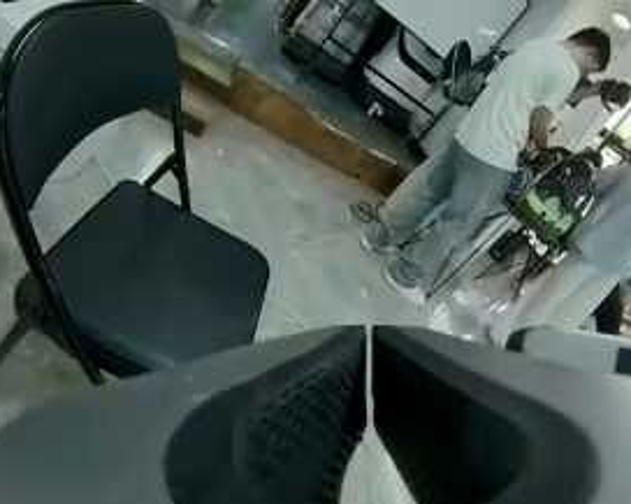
<question>Is the spot at <437, 40> less than 4.1 ft out from the lens? Return a boolean.</question>
<answer>False</answer>
<question>what is distance of the spot at <411, 63> to the camera
Use feet. Answer in a sentence.</question>
<answer>From the viewpoint of this photo, the spot at <411, 63> is 9.0 ft away.</answer>
<question>Need depth of the spot at <608, 256> from the camera. Use feet. Answer in a sentence.</question>
<answer>The photo places the spot at <608, 256> at a depth of 5.2 ft.</answer>
<question>the depth at the spot at <328, 249> in feet? Answer in a sentence.</question>
<answer>The camera depth at the spot at <328, 249> is 5.9 ft.</answer>
<question>How far do you reckon the spot at <328, 249> is from the spot at <411, 63> in feet? Answer in a sentence.</question>
<answer>As the crow flies, the spot at <328, 249> to the spot at <411, 63> is 6.8 ft.</answer>
<question>between the spot at <316, 17> and the spot at <291, 207> which is further from camera
Answer in a sentence.</question>
<answer>Between the spot at <316, 17> and the spot at <291, 207>, the object deeper in the scene is the spot at <316, 17>.</answer>
<question>Give the 3D distance separating the spot at <316, 17> and the spot at <386, 321>. Use feet. Answer in a sentence.</question>
<answer>Taking depth into account, the spot at <316, 17> and the spot at <386, 321> are 8.3 ft apart.</answer>
